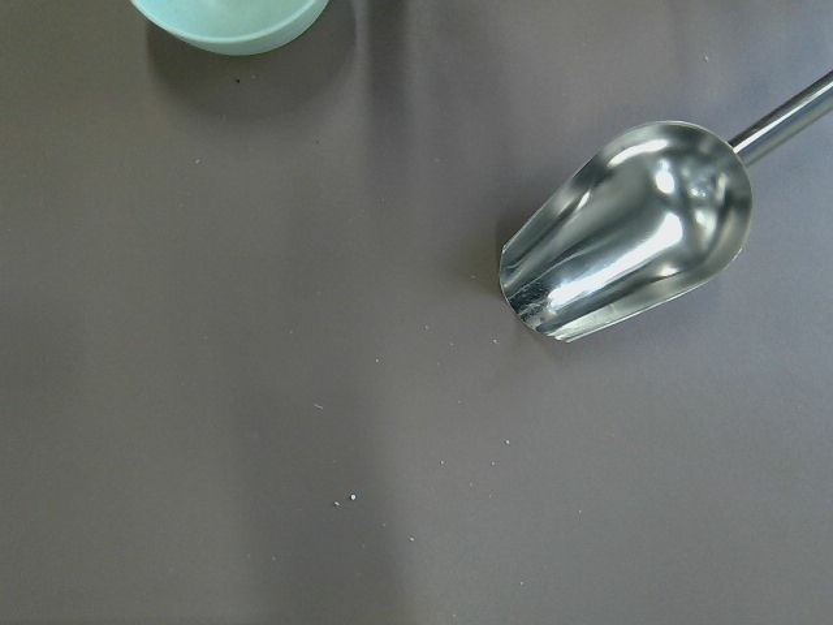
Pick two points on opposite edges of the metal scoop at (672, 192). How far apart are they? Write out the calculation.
True span ≈ 9.9 cm
Edge pixels: (643, 125), (709, 278)
Apparent span = √((709 − 643)² + (278 − 125)²) = 167 px
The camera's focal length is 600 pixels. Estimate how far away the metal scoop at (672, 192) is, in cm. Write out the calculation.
Distance = focal length × true span / apparent span = 600 × 9.9 / 167 = 35.6 cm
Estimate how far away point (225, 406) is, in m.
0.38
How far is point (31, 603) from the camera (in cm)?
37.5
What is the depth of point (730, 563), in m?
0.37
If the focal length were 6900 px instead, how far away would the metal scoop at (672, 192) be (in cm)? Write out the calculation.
Distance = focal length × true span / apparent span = 6900 × 9.9 / 167 = 409.0 cm
